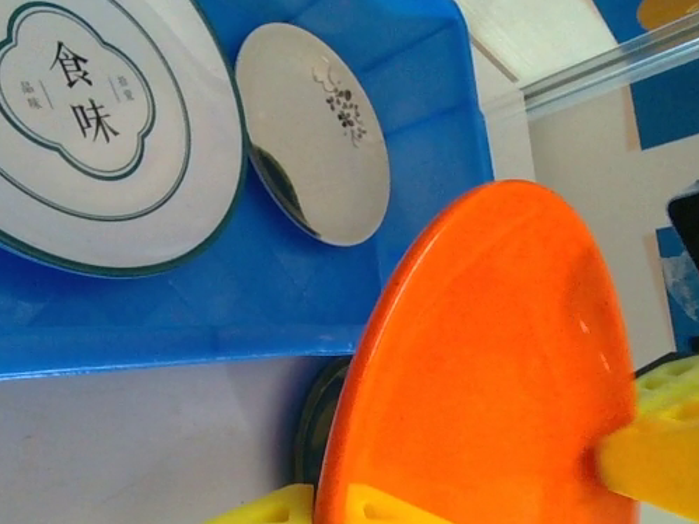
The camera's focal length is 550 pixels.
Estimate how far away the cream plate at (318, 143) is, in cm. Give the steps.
Actual size ≈ 14.9 cm
Opposite edges: (286, 24), (341, 244)
Apparent size = √((341 − 286)² + (244 − 24)²) = 227 px
Depth = focal length × actual size ÷ apparent size = 550 × 14.9 ÷ 227 = 36.1 cm
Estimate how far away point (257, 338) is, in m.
0.193
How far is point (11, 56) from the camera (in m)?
0.220
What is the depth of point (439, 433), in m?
0.138
